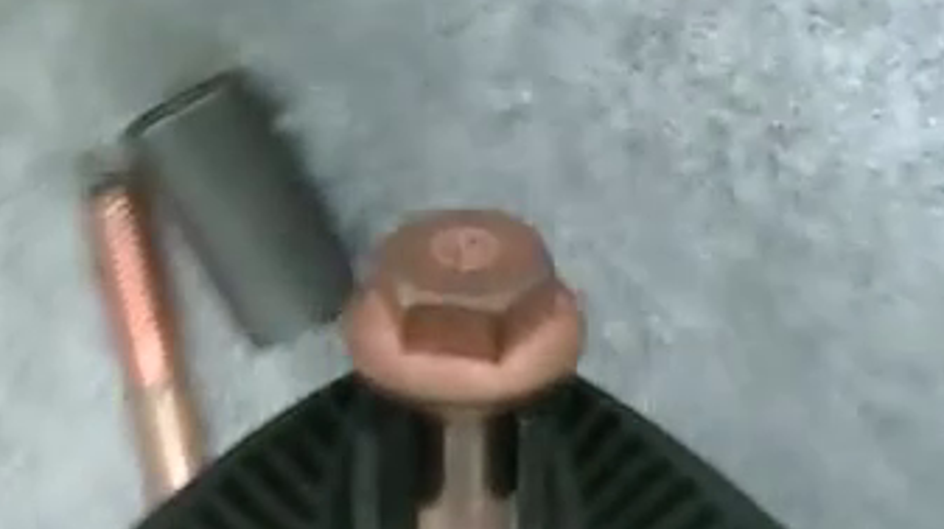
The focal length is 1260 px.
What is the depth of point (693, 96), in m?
0.167
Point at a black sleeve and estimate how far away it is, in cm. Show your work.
Position in the image: (239, 208)
Opposite edges: (179, 92), (307, 332)
Apparent size = √((307 − 179)² + (332 − 92)²) = 272 px
Physical size ≈ 3.5 cm
Depth = focal length × physical size ÷ apparent size = 1260 × 3.5 ÷ 272 = 16.2 cm
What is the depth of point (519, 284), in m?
0.119
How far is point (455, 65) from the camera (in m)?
0.168
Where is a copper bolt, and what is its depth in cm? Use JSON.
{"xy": [460, 320], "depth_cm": 11.7}
